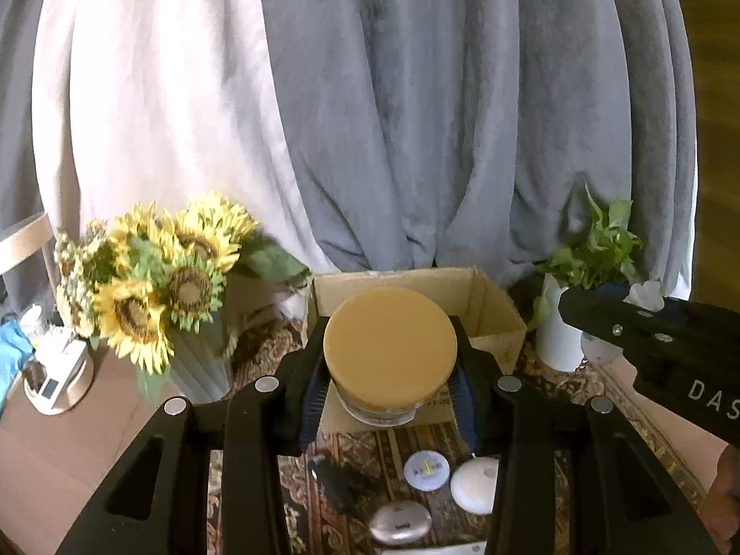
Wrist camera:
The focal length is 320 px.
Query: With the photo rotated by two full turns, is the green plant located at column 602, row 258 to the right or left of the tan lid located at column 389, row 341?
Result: Right
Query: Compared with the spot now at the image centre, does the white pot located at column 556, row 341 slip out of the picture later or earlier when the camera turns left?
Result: Earlier
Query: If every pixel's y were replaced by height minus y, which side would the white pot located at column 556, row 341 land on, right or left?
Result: Right
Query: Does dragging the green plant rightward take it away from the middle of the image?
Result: Yes
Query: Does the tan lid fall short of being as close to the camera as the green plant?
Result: No
